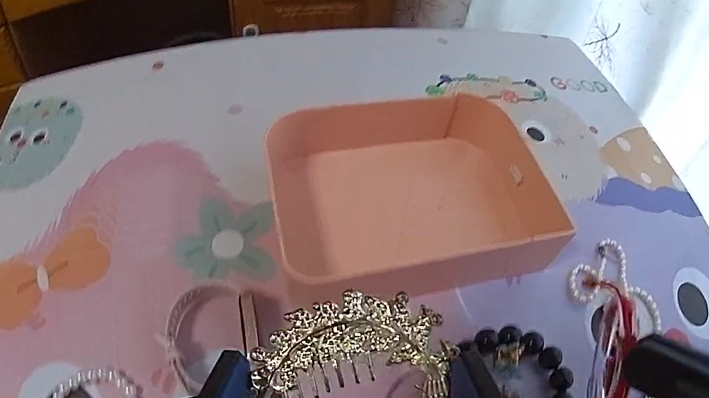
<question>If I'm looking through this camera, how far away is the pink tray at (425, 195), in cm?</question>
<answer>The depth is 31.4 centimeters.</answer>
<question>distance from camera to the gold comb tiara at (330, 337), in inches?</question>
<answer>Its depth is about 5.1 inches.</answer>
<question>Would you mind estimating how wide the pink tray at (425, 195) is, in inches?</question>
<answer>Maybe 7.3 inches.</answer>
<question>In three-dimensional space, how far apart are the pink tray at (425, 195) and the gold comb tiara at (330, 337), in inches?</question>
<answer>8.0 inches</answer>
